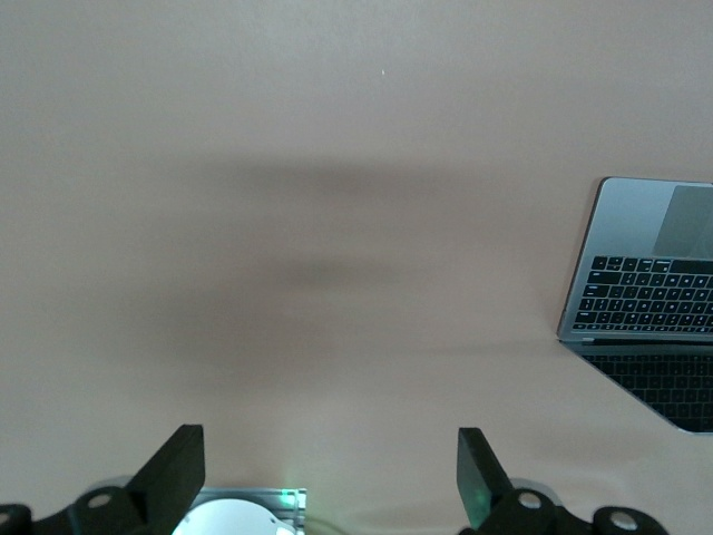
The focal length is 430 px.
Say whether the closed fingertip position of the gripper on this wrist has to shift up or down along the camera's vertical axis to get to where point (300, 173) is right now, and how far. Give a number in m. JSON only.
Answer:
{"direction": "up", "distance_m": 0.165}

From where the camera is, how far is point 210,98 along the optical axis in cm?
41.2

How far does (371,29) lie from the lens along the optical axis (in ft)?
1.305

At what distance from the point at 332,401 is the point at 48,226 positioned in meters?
0.384

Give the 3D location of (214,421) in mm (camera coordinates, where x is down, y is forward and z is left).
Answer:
(198, 570, 193)

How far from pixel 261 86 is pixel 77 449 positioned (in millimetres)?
531

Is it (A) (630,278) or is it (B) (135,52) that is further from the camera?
(A) (630,278)

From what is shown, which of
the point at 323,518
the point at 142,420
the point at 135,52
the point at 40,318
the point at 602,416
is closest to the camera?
the point at 135,52

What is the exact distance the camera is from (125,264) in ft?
1.556

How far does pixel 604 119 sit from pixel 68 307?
622mm

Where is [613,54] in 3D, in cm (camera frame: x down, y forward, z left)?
(-21.4, 42.0, -24.9)

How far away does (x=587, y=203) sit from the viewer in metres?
0.481

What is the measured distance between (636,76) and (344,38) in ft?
0.967

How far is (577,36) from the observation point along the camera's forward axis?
1.349 feet

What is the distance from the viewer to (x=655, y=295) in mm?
531

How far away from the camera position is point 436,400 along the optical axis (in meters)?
0.580

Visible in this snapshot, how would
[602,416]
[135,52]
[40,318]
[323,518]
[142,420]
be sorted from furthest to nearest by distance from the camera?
1. [323,518]
2. [602,416]
3. [142,420]
4. [40,318]
5. [135,52]

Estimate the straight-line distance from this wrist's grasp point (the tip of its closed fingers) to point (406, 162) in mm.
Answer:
340

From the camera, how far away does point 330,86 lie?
1.361ft

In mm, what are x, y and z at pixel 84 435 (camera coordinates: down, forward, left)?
(215, 565, 365)

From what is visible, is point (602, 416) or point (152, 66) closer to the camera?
point (152, 66)

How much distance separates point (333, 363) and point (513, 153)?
1.059ft

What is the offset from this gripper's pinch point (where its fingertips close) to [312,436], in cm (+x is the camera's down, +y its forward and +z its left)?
(16.3, 42.7, 5.5)

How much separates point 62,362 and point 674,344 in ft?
2.550

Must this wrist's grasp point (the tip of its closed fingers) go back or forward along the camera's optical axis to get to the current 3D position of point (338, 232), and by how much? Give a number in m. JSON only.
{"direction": "forward", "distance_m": 0.311}

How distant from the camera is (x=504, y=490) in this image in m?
0.113

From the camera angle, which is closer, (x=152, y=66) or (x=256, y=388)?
(x=152, y=66)
